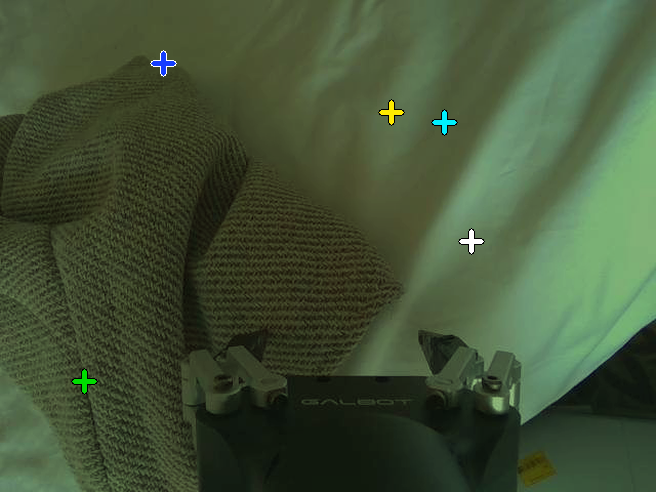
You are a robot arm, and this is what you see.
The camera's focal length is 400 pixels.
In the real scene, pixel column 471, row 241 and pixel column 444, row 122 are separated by 3.0 inches, point to point.
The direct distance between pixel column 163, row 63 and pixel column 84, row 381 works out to 14.4 inches.
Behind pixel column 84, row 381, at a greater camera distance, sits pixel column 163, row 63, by 8.9 inches.
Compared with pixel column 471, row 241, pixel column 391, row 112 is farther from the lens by 1.7 inches.
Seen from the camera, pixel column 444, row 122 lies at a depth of 9.8 inches.
